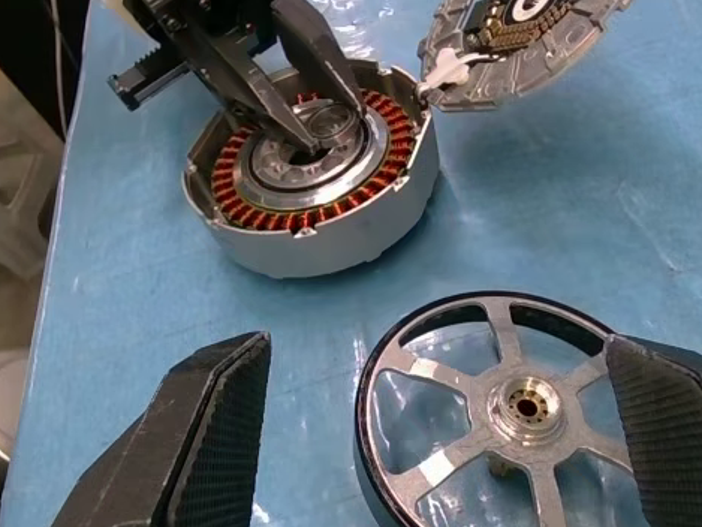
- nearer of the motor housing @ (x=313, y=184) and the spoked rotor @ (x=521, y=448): The spoked rotor
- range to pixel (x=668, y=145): 8.7 inches
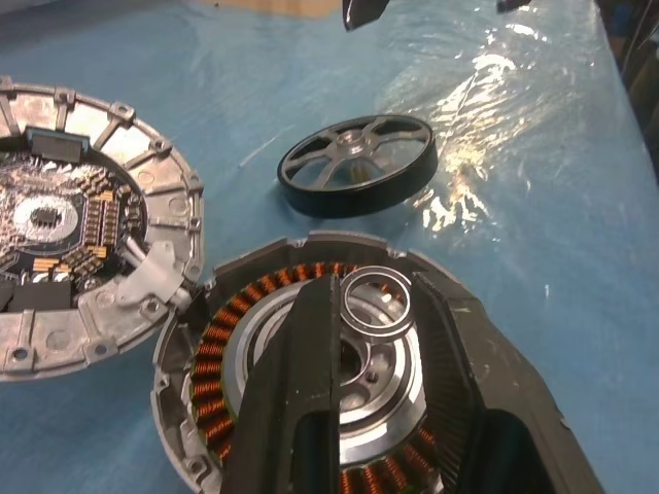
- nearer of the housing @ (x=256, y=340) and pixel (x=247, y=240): The housing @ (x=256, y=340)
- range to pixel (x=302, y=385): 2.5 inches
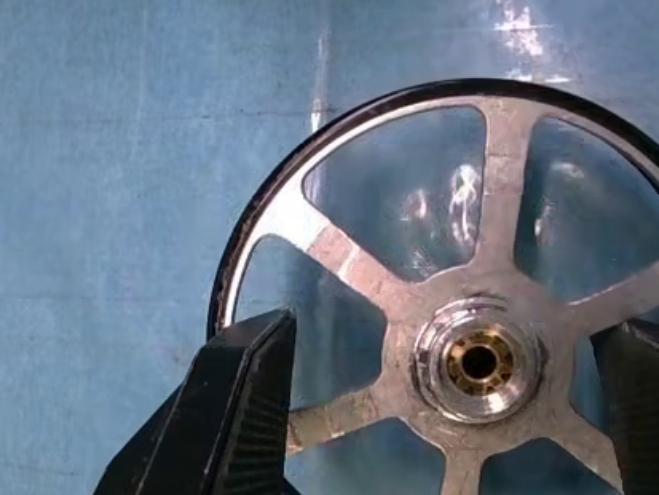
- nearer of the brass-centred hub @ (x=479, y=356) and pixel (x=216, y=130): The brass-centred hub @ (x=479, y=356)
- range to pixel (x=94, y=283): 6.3 inches
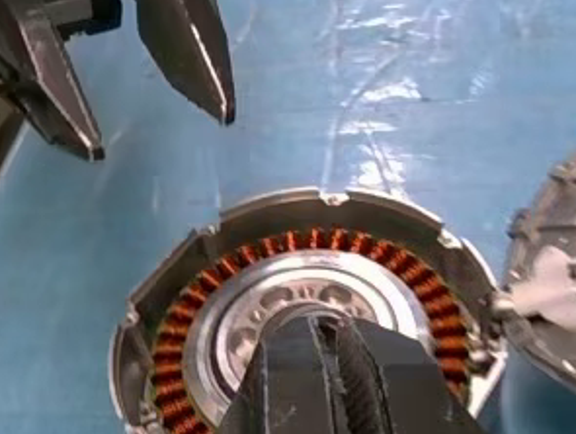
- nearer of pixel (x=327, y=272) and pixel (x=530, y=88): Pixel (x=327, y=272)
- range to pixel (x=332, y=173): 10.9 inches
